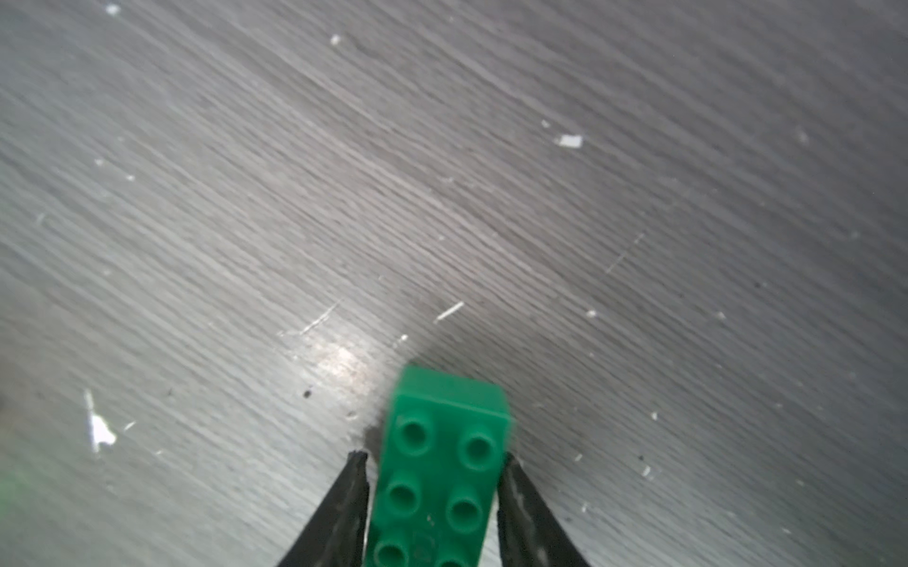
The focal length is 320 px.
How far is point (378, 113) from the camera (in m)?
0.091
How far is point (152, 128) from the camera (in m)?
0.095
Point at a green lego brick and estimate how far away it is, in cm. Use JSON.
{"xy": [449, 418], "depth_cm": 8.0}
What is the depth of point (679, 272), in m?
0.091
